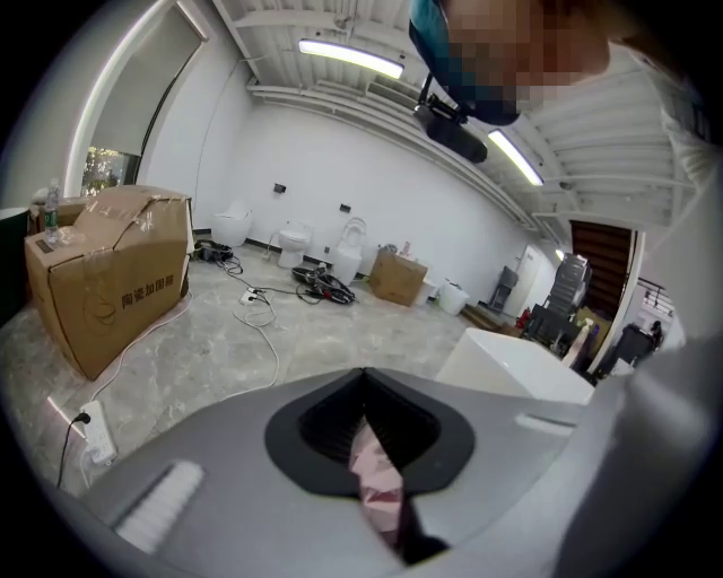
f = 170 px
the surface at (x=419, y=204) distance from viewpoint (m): 2.72
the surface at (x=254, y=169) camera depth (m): 2.13
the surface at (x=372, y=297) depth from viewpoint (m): 2.26
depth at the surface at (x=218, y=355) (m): 0.63
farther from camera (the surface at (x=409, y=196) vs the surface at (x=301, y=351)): surface at (x=409, y=196)
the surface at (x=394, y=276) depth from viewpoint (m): 2.26
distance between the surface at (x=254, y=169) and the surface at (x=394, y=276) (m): 2.79
